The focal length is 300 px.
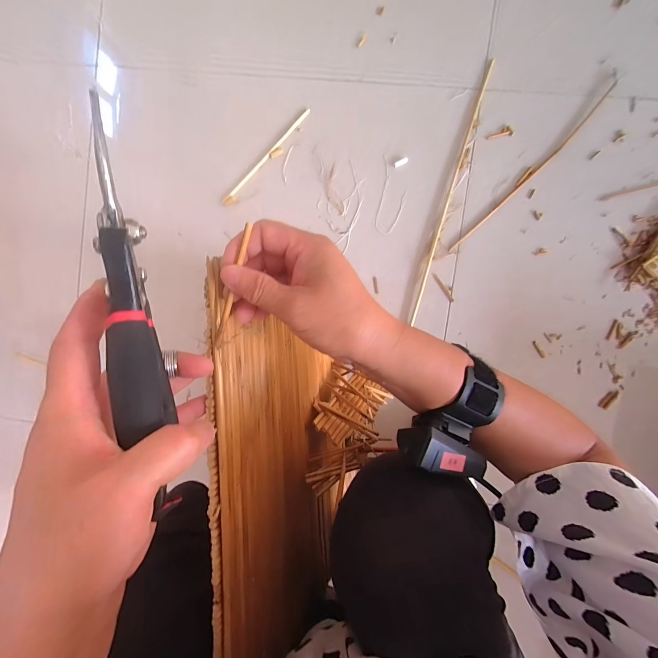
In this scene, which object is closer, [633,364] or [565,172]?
[565,172]

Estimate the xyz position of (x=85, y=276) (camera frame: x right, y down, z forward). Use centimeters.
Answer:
(-54.7, -11.7, 67.5)

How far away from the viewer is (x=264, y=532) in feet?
0.925

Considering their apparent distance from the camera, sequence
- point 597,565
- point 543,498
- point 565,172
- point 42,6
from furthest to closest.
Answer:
1. point 42,6
2. point 565,172
3. point 543,498
4. point 597,565

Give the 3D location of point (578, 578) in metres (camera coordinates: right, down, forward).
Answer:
(0.160, 0.159, 0.192)

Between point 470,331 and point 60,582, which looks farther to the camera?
point 470,331

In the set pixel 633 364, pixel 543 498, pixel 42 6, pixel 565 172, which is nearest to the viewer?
pixel 543 498

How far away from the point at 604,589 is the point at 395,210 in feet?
1.855

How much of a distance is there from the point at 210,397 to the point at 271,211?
49.9 centimetres

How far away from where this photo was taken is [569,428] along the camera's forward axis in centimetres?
24.8

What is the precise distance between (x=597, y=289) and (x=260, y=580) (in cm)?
69.4

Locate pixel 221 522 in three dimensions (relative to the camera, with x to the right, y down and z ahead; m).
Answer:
(-0.081, 0.145, 0.225)

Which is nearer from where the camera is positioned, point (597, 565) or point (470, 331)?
point (597, 565)

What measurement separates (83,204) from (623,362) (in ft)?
3.819

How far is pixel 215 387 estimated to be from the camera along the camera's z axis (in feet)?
0.708

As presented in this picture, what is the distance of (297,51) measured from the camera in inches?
23.64

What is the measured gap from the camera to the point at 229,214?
622mm

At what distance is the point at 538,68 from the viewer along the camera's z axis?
1.809ft

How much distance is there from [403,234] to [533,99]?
0.335 meters

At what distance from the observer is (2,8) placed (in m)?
1.475

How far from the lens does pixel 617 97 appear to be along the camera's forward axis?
1.729 ft

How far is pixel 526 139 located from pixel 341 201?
1.161 ft

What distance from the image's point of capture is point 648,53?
515 mm
